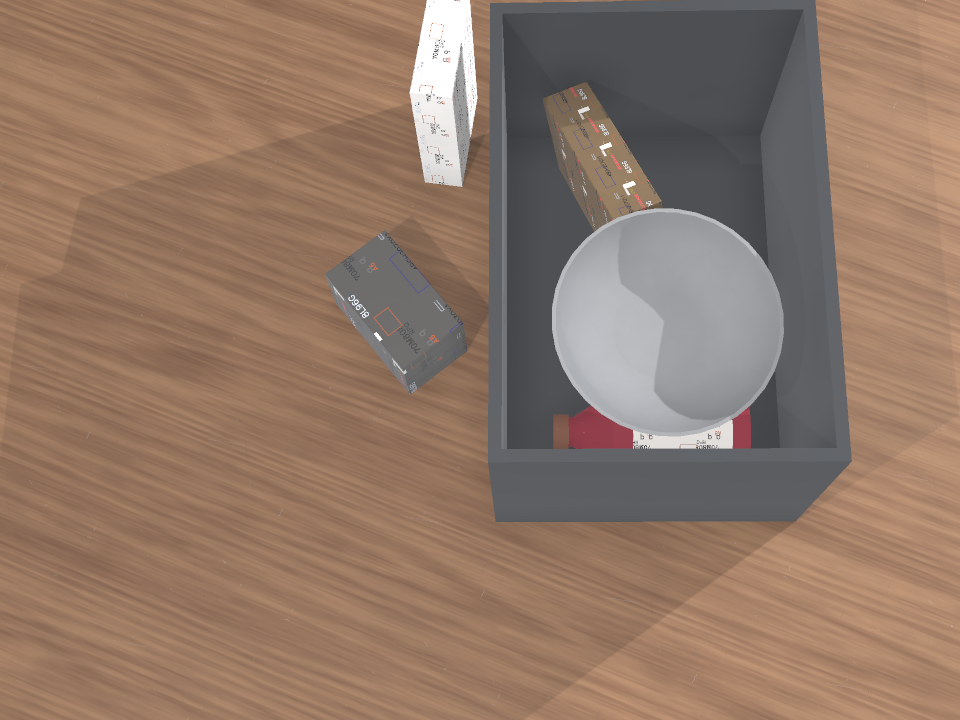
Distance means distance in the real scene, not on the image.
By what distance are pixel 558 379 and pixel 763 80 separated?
31.9 centimetres

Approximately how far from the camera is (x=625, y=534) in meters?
1.190

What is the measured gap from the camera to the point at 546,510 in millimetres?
1149

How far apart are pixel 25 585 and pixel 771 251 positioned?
725 mm

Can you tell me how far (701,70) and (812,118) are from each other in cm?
15.3

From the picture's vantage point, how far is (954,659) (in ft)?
3.764

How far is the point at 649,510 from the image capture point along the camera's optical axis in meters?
1.147

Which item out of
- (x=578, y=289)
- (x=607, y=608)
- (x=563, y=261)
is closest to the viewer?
(x=578, y=289)

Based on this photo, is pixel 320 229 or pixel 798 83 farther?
pixel 320 229

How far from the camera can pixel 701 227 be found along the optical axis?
1.069 meters

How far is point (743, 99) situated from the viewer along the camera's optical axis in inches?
48.55

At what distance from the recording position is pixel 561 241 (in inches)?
50.12

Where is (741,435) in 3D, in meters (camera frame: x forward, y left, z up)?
(1.143, -0.218, -0.063)

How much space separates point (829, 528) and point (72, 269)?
2.392 feet

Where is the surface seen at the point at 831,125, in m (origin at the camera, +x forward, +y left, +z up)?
(1.303, -0.334, 0.223)

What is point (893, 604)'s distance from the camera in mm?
1163

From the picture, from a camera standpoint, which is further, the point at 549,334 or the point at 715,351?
the point at 549,334
